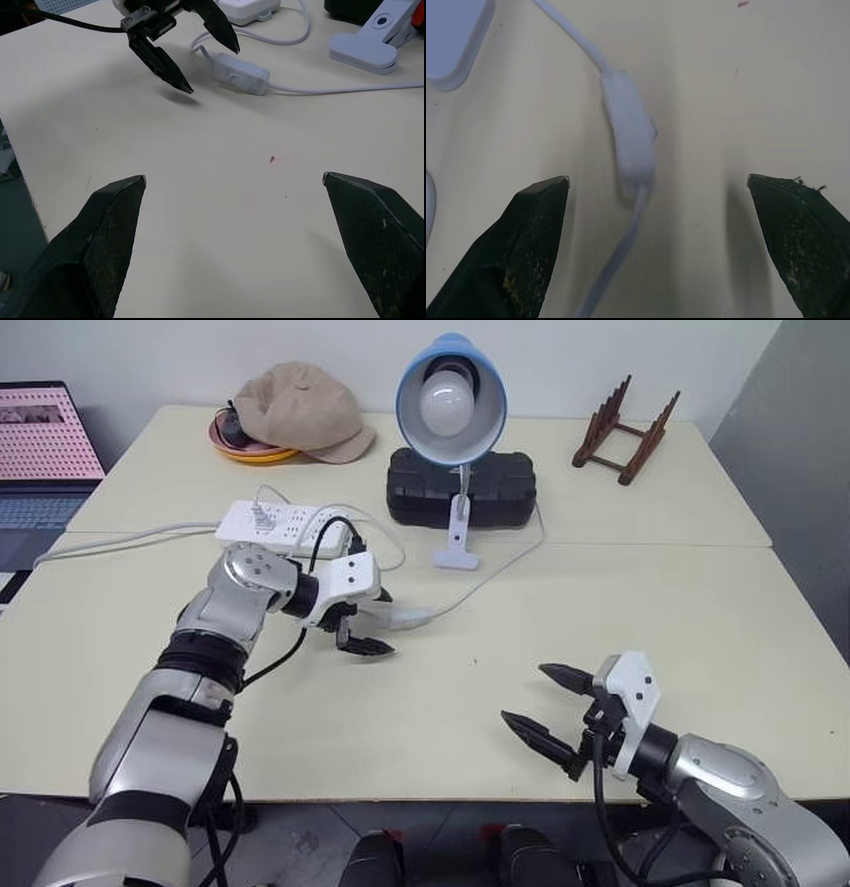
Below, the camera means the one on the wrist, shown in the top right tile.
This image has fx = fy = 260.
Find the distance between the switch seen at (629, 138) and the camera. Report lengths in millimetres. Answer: 113 millimetres
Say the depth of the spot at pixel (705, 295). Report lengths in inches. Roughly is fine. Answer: 4 inches
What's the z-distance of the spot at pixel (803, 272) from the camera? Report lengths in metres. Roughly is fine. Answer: 0.07 metres
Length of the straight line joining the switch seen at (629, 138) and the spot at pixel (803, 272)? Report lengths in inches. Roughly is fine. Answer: 3 inches
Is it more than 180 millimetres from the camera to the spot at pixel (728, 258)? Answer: No
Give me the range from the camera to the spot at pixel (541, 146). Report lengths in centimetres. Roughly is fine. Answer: 13 centimetres
